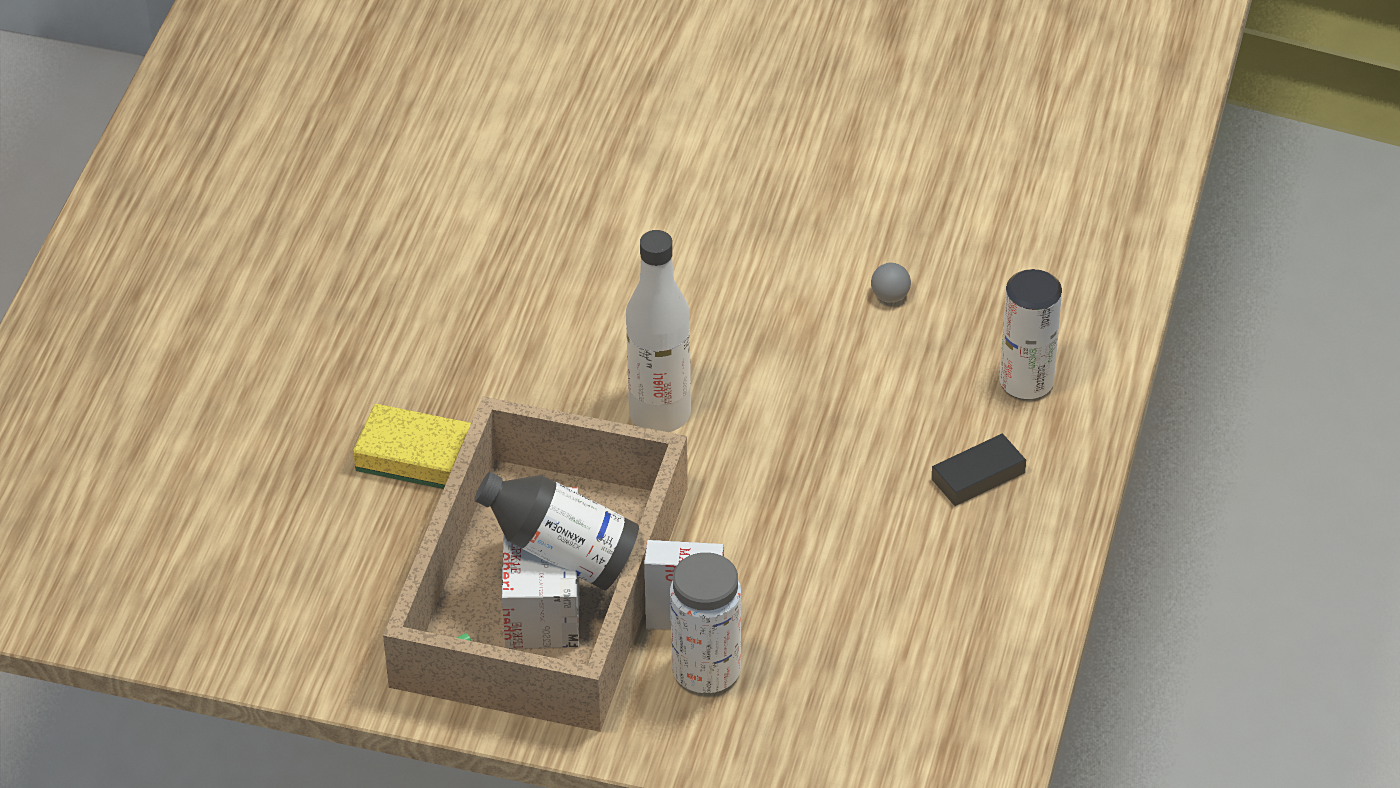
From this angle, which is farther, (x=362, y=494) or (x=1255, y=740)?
(x=1255, y=740)

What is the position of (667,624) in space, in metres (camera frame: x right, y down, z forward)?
(-0.030, 0.211, 3.509)

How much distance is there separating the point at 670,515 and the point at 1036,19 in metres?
0.82

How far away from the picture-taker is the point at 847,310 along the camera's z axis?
12.434 ft

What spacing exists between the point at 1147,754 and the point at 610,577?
114.5 centimetres

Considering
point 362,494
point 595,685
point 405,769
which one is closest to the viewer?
point 595,685

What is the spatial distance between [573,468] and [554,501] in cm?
19.2

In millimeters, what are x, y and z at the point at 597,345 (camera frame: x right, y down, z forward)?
(-101, -48, 3760)

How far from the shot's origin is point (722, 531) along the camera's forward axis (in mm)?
3596

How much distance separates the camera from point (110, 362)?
12.301 feet

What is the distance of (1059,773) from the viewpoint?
4387mm

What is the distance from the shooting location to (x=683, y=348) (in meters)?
3.61

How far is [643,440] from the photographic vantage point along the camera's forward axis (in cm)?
357.6

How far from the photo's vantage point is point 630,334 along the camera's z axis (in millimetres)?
3600

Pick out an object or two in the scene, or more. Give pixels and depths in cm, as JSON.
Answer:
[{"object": "can", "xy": [1030, 334], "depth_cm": 363.4}, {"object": "jar", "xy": [705, 623], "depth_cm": 338.4}]

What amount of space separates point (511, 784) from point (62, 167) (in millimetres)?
1200

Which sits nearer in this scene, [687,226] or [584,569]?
[584,569]

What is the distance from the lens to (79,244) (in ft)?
12.67
